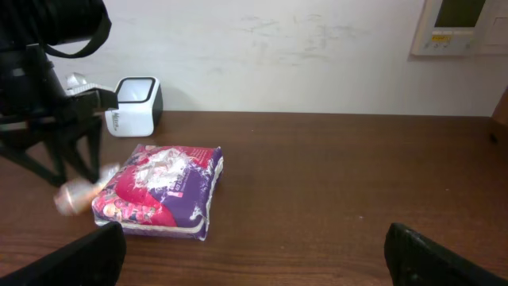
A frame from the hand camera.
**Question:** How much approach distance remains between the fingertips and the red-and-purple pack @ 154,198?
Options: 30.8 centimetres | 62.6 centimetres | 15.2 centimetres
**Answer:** 15.2 centimetres

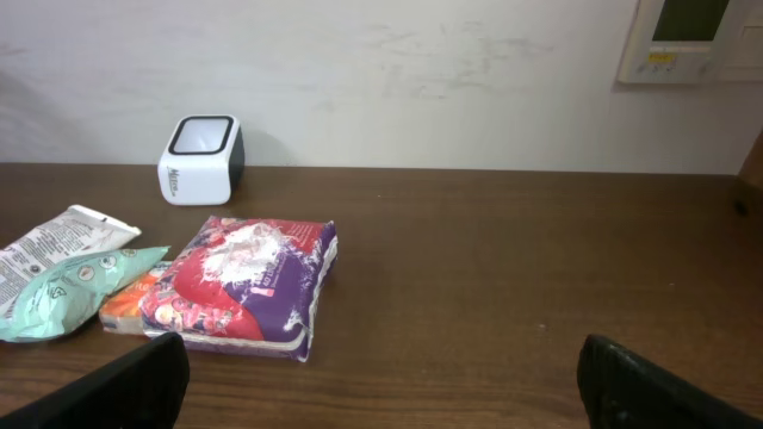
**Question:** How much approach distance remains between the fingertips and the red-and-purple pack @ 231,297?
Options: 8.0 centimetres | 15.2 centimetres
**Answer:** 15.2 centimetres

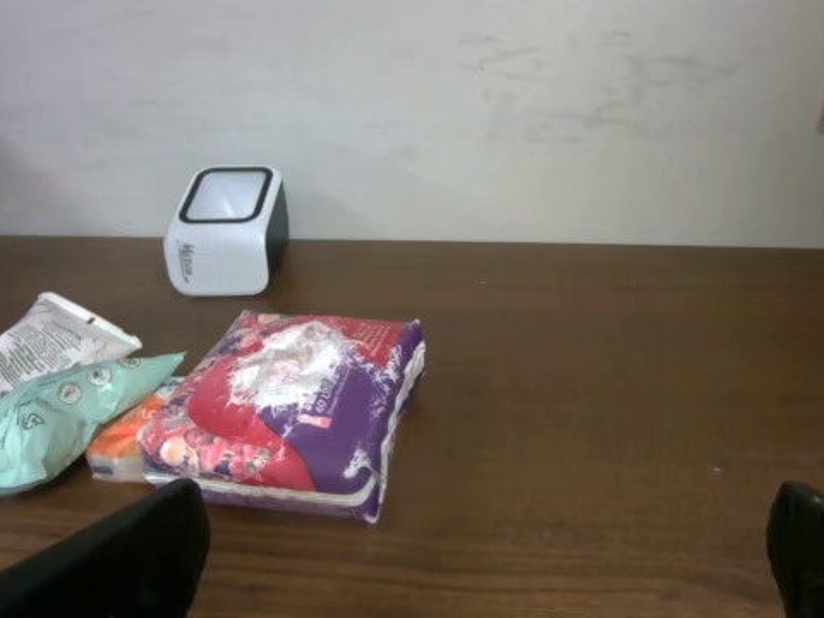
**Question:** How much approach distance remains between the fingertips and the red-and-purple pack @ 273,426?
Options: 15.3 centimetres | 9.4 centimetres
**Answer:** 15.3 centimetres

